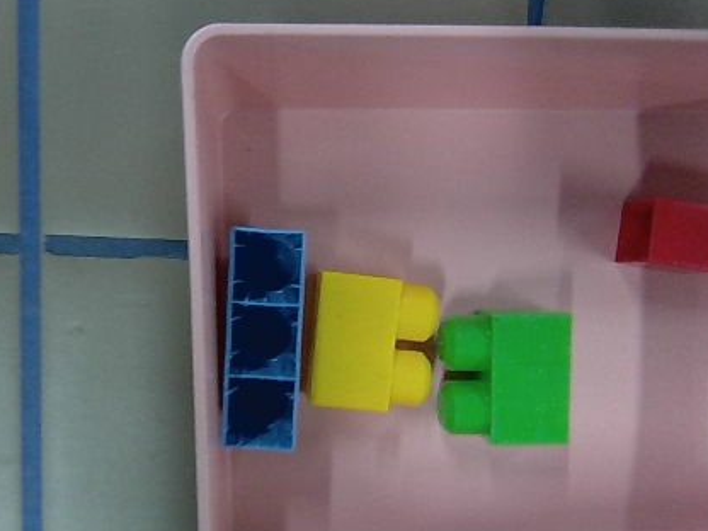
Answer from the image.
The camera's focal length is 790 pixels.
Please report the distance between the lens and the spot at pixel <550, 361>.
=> 395 mm or so.
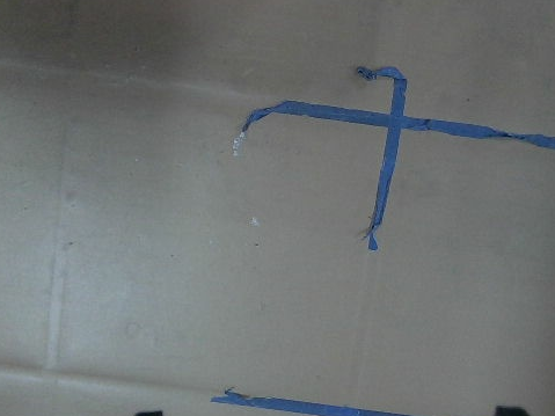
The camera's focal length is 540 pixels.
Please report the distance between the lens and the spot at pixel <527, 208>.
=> 424 mm or so.
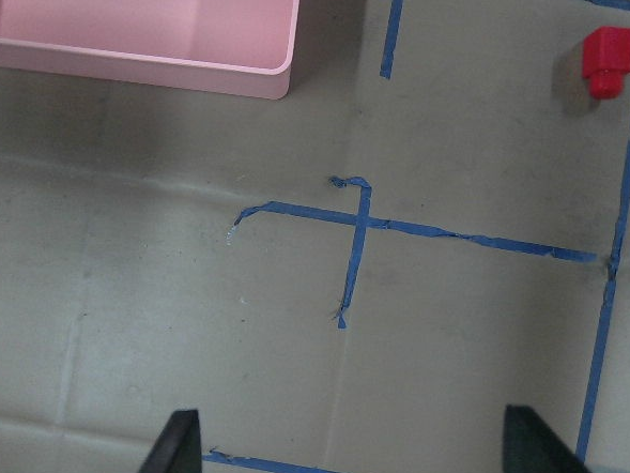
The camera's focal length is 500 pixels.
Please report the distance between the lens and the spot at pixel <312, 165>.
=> 464 mm or so.
